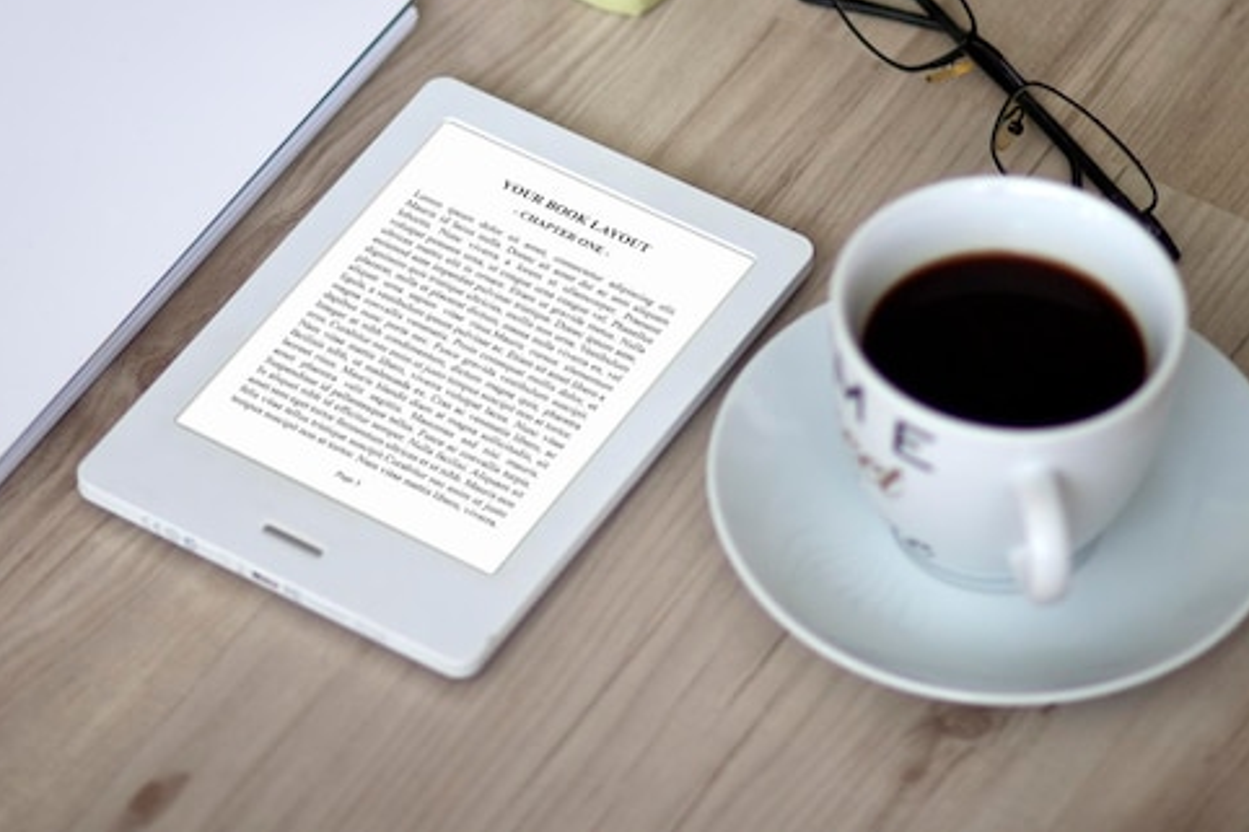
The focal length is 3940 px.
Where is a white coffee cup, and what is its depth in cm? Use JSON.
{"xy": [980, 462], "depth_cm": 85.7}
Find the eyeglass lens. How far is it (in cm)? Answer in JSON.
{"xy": [1050, 156], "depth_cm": 101.4}
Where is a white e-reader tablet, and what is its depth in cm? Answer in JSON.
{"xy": [446, 374], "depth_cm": 96.0}
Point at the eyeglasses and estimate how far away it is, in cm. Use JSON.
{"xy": [954, 47], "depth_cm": 104.1}
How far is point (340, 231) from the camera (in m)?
0.994
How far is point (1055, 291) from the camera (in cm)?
89.9
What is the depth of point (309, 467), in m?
0.945
